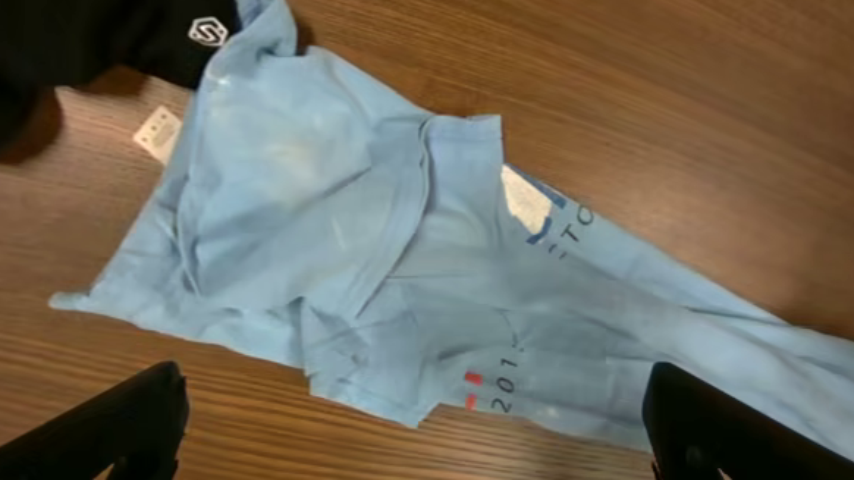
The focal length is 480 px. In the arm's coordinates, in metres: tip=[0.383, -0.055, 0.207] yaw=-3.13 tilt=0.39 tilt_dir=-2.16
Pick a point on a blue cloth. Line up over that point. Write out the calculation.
Blue cloth: pixel (345, 247)
Going straight down, the gripper lands at: (343, 227)
Error right in the picture: about 0.002 m
Error up in the picture: about -0.012 m
Picture right, in the arm's axes = (cos(yaw), sin(yaw)) = (cos(-3.13), sin(-3.13)) = (-1.000, -0.012)
Picture up, in the arm's axes = (-sin(yaw), cos(yaw)) = (0.012, -1.000)
Move = error right * picture right + error up * picture up = 0.002 * (-1.000, -0.012) + (-0.012) * (0.012, -1.000) = (-0.002, 0.012) m
Target = tip + move = (0.383, -0.055) + (-0.002, 0.012) = (0.381, -0.043) m
Distance to move = sqrt((-0.002)^2 + 0.012^2) = 0.012 m
Lined up already (within 0.02 m)? 0.012 < 0.02, so yes
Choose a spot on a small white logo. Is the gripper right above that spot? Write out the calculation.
Small white logo: pixel (207, 33)
Going straight down, the gripper lands at: (343, 227)
Error right in the picture: about -0.072 m
Error up in the picture: about 0.109 m
Picture right, in the arm's axes = (cos(yaw), sin(yaw)) = (cos(-3.13), sin(-3.13)) = (-1.000, -0.012)
Picture up, in the arm's axes = (-sin(yaw), cos(yaw)) = (0.012, -1.000)
Move = error right * picture right + error up * picture up = -0.072 * (-1.000, -0.012) + 0.109 * (0.012, -1.000) = (0.073, -0.108) m
Target = tip + move = (0.383, -0.055) + (0.073, -0.108) = (0.456, -0.163) m
Distance to move = sqrt(0.073^2 + (-0.108)^2) = 0.130 m
Lined up (within 0.02 m)? 0.130 >= 0.02, so no
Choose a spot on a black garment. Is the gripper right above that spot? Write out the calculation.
Black garment: pixel (60, 15)
Going straight down, the gripper lands at: (343, 227)
Error right in the picture: about -0.134 m
Error up in the picture: about 0.109 m
Picture right, in the arm's axes = (cos(yaw), sin(yaw)) = (cos(-3.13), sin(-3.13)) = (-1.000, -0.012)
Picture up, in the arm's axes = (-sin(yaw), cos(yaw)) = (0.012, -1.000)
Move = error right * picture right + error up * picture up = -0.134 * (-1.000, -0.012) + 0.109 * (0.012, -1.000) = (0.135, -0.107) m
Target = tip + move = (0.383, -0.055) + (0.135, -0.107) = (0.518, -0.162) m
Distance to move = sqrt(0.135^2 + (-0.107)^2) = 0.172 m
Lined up (within 0.02 m)? 0.172 >= 0.02, so no
